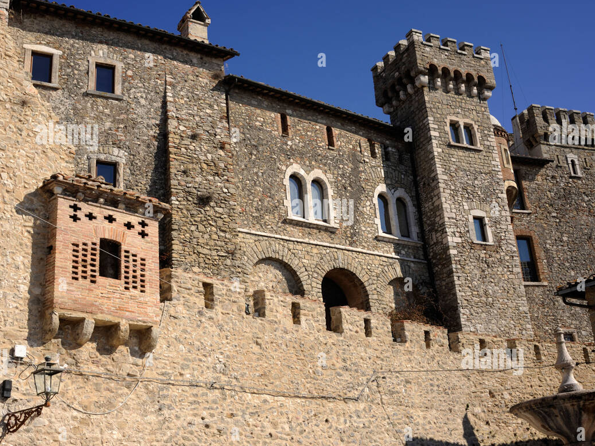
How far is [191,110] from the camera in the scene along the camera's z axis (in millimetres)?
23836

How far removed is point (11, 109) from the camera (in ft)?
53.3

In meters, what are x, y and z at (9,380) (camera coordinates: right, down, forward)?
(-5.15, 2.82, 13.64)

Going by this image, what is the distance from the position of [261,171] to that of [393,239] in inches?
227

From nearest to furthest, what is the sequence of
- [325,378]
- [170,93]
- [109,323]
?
[109,323]
[325,378]
[170,93]

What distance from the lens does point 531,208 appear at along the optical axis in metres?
33.6

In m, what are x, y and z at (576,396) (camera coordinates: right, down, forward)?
(6.54, 4.06, 17.44)

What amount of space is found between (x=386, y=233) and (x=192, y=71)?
9070 millimetres

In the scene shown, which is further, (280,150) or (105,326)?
(280,150)

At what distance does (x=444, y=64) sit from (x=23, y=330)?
69.6ft

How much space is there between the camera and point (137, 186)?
22.0 meters

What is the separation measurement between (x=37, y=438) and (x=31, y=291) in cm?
283

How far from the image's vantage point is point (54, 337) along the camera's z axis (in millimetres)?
14600

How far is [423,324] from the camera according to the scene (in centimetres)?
2312

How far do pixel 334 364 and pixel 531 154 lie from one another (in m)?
20.7

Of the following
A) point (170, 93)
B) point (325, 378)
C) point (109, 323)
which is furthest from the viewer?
point (170, 93)

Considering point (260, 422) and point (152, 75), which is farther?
point (152, 75)

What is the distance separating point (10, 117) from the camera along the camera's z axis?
16.1 meters

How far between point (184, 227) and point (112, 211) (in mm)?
5503

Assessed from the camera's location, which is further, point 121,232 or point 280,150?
point 280,150

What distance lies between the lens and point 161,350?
16.3m

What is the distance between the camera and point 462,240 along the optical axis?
90.2ft

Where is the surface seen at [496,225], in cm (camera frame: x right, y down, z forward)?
(755, 9, 2849)
